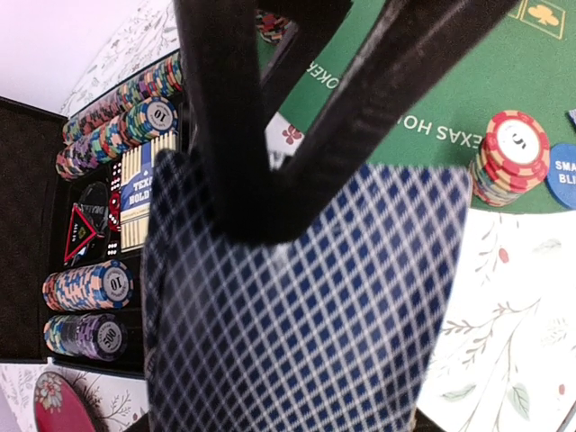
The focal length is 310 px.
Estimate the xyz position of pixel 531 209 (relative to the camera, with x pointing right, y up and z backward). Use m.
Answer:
(0.161, 0.002, -0.156)

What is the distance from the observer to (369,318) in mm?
50

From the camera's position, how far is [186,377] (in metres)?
0.054

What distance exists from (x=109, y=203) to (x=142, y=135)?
0.073m

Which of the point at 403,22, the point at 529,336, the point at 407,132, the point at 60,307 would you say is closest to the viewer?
the point at 403,22

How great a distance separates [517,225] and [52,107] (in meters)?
0.615

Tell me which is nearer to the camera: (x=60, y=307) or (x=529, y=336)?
(x=529, y=336)

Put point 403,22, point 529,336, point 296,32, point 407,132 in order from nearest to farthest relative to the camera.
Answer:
point 403,22
point 296,32
point 529,336
point 407,132

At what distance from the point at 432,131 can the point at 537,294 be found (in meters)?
0.131

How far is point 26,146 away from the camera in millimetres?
263

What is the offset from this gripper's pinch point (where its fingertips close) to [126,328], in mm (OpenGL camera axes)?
(-138, -49, -135)

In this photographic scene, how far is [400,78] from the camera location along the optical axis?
42 millimetres

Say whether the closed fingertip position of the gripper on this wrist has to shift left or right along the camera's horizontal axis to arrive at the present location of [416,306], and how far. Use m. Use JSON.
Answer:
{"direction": "right", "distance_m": 0.022}

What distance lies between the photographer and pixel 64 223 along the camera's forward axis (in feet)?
0.891

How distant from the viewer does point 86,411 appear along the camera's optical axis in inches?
8.31

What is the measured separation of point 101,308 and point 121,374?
5.9cm

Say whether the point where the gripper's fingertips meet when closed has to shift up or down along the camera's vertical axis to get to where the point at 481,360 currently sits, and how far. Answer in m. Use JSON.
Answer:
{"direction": "down", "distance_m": 0.039}

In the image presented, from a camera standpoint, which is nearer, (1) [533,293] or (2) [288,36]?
(2) [288,36]

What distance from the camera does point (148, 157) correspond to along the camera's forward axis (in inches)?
9.41

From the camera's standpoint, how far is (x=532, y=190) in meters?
0.158

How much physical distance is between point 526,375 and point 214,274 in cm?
20.2

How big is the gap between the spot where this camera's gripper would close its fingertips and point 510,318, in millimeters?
149

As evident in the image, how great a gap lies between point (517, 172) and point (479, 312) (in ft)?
0.284

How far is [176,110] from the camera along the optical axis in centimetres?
27.1

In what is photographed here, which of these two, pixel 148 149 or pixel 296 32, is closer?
pixel 296 32

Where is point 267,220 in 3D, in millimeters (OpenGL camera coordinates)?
(-3, -1, -53)

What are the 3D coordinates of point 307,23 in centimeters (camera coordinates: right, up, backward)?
(0.8, 6.5, -9.3)
